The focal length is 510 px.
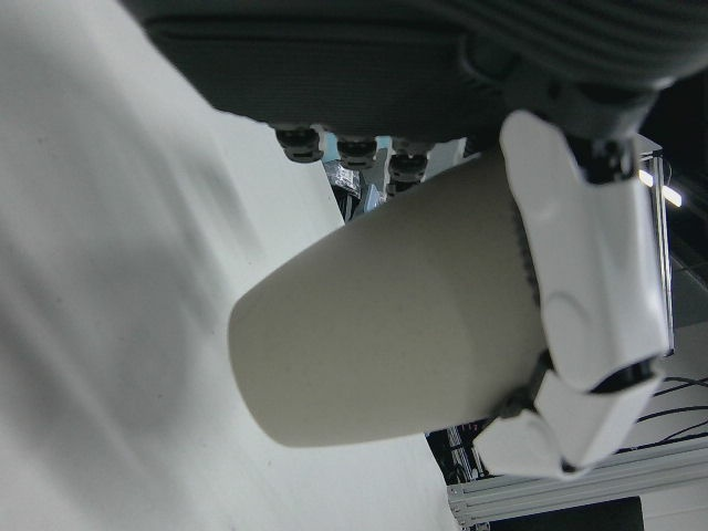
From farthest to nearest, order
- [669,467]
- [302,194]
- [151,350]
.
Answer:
[669,467], [302,194], [151,350]

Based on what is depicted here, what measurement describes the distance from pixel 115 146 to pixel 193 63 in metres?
0.135

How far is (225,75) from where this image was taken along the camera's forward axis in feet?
0.279

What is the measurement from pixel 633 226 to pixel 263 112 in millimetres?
64

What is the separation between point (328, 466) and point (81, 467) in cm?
21.0

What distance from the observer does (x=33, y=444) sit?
0.130 meters

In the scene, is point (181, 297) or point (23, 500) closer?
point (23, 500)

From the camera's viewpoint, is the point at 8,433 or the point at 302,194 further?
the point at 302,194

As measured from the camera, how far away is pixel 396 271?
11.2 cm

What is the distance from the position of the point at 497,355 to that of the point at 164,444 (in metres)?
0.129

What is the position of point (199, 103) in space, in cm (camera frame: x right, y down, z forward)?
(-8.7, -9.0, 28.7)

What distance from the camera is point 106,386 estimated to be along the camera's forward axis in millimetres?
160

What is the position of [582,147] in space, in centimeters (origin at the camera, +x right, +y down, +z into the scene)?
(3.1, -1.6, 7.1)

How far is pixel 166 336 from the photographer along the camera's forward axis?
198 mm

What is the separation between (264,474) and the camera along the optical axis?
245 mm

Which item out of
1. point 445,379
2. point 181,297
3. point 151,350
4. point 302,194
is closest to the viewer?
point 445,379

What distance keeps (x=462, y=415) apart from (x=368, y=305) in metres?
0.033

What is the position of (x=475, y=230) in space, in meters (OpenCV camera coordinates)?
(0.025, -0.007, 0.105)

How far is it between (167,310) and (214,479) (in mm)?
70

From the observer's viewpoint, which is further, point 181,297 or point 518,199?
point 181,297

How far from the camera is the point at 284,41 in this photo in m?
0.077

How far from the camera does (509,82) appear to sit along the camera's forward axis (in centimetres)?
7.7

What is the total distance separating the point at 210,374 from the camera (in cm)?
22.2
